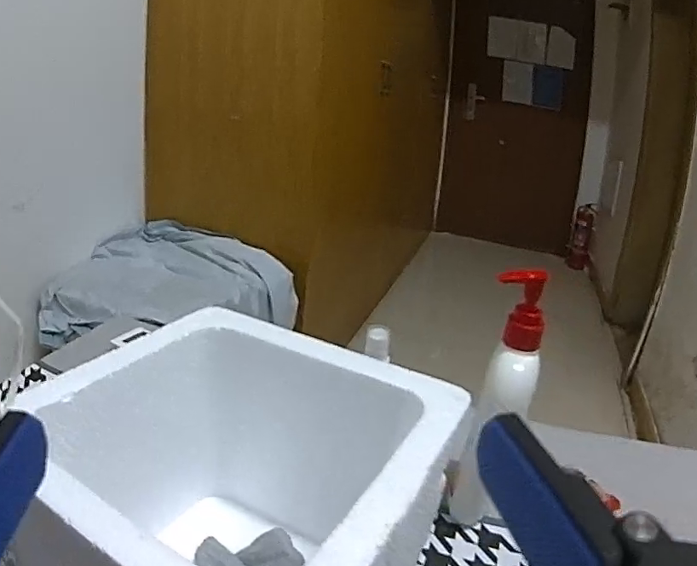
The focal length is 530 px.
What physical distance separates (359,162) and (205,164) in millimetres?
570

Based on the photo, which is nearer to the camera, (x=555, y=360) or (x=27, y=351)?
(x=27, y=351)

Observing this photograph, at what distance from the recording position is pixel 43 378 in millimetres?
476

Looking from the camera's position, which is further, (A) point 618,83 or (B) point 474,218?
(B) point 474,218

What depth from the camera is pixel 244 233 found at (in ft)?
5.065

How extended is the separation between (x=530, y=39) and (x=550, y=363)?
91.66 inches

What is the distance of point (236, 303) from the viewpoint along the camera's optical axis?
1297 mm

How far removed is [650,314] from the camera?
1904mm

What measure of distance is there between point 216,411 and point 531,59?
12.092 feet

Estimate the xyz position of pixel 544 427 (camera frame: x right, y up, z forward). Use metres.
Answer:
(0.206, -0.147, 0.500)

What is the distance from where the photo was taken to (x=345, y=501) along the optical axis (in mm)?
293

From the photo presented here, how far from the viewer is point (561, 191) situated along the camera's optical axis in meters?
3.540

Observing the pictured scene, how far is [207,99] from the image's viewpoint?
1.437 metres

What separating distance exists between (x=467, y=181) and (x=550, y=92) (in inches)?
36.03

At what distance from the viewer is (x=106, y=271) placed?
52.25 inches

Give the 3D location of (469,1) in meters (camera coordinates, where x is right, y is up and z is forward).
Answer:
(0.942, 1.982, 3.296)

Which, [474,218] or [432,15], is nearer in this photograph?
[432,15]

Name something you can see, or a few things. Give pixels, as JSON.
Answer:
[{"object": "foam box", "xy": [252, 539]}]
